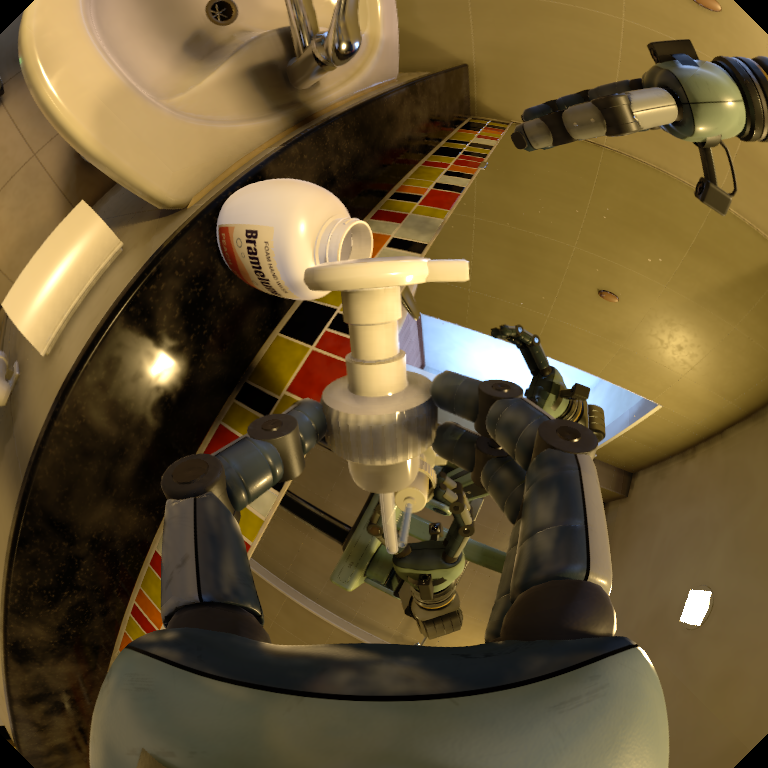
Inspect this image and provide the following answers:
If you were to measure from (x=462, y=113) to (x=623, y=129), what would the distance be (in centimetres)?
64.5

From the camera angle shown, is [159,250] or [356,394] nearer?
[356,394]

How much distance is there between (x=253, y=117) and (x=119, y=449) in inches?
15.83

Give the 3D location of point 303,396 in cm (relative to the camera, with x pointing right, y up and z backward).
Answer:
(-7.1, -1.1, -26.9)

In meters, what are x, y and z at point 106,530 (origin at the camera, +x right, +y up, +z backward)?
(-0.233, -0.123, -0.168)

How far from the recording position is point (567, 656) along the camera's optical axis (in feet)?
0.072

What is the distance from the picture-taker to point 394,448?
0.370 feet

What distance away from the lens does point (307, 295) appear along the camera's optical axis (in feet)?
0.675

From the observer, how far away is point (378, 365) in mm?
113

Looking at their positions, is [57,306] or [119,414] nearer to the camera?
[119,414]

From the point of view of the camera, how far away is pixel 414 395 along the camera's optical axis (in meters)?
0.117

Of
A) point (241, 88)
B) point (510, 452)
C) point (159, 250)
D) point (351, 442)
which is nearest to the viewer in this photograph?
point (510, 452)

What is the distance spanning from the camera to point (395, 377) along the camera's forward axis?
117mm

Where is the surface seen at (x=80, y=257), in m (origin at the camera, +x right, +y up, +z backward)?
(-0.337, 0.140, -0.209)

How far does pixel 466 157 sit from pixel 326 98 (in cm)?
25.7

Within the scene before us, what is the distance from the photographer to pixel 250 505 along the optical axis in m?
0.231

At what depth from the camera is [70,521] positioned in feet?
0.441

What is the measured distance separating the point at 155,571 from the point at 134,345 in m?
0.220

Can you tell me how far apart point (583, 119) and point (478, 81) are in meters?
0.681

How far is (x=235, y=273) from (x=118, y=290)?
0.137 meters

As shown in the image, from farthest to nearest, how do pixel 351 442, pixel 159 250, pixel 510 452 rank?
pixel 159 250 → pixel 351 442 → pixel 510 452

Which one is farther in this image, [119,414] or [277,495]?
[277,495]

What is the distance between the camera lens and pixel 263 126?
0.280 metres
